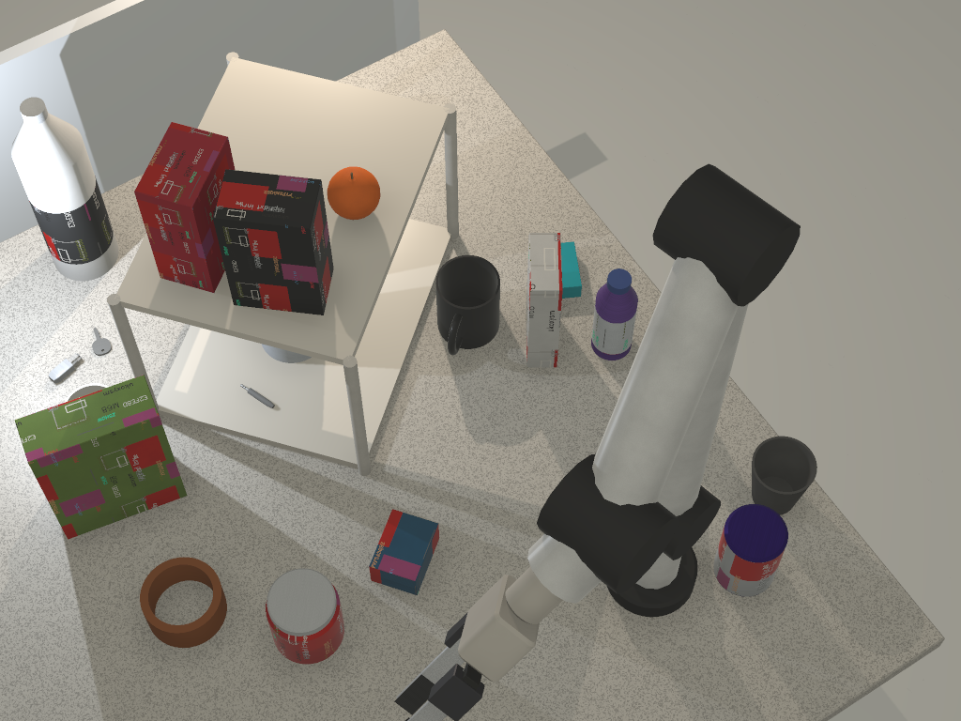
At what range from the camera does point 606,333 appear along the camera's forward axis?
2.104m

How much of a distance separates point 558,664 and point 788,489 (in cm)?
36.7

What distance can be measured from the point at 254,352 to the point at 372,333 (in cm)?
15.4

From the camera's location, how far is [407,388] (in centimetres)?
213.7

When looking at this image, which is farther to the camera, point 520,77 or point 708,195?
point 520,77

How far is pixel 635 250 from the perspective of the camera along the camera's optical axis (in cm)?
297.9

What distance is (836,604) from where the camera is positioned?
1987 millimetres

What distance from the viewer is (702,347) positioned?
1.376m

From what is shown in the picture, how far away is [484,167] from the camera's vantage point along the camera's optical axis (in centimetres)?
231.6

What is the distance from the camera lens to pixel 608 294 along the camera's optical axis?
205.3cm

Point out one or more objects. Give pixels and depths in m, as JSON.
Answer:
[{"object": "key", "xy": [100, 345], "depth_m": 2.166}, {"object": "box", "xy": [274, 241], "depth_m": 1.758}]

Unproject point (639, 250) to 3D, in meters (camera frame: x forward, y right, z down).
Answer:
(2.979, 0.285, -0.198)

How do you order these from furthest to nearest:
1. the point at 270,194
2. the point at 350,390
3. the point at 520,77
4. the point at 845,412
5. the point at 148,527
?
1. the point at 520,77
2. the point at 845,412
3. the point at 148,527
4. the point at 350,390
5. the point at 270,194

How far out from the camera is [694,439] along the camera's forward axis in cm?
163.6

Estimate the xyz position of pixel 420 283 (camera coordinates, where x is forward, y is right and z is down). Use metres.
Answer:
(2.204, -0.079, -0.103)

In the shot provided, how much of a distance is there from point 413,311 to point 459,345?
0.088 m

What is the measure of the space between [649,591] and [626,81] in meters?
1.464

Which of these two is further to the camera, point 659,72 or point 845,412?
point 659,72
